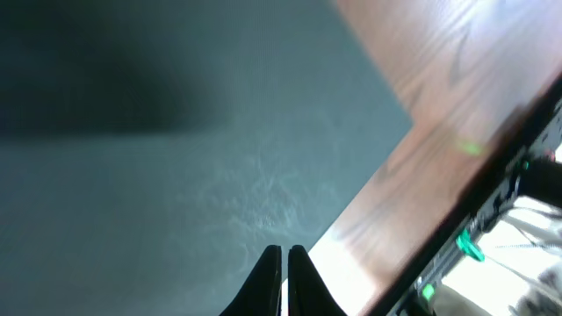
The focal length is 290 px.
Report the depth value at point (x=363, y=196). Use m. roughly 0.318 metres
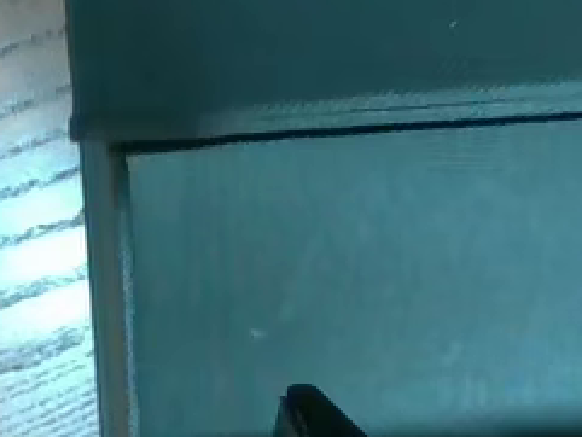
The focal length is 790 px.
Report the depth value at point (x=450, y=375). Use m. roughly 0.240 metres
